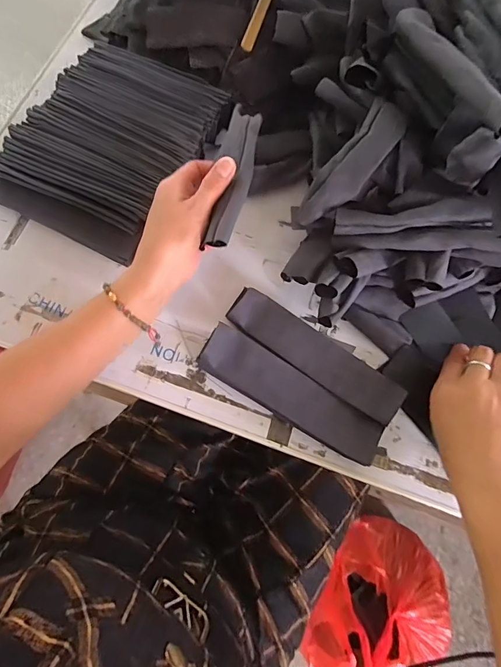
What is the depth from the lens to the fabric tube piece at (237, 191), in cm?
39.4
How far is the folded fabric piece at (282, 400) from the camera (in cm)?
40.9
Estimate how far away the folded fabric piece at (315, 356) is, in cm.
42.3
